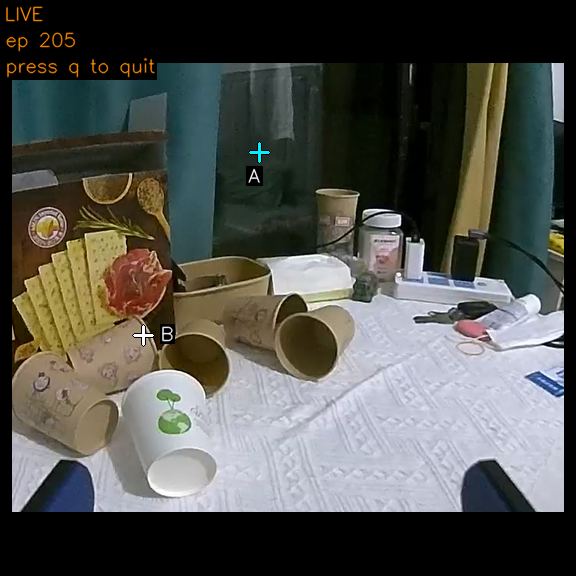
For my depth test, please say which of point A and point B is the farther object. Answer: Point A is the farther one.
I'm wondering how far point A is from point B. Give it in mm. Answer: Roughly 1121 mm in a straight line.
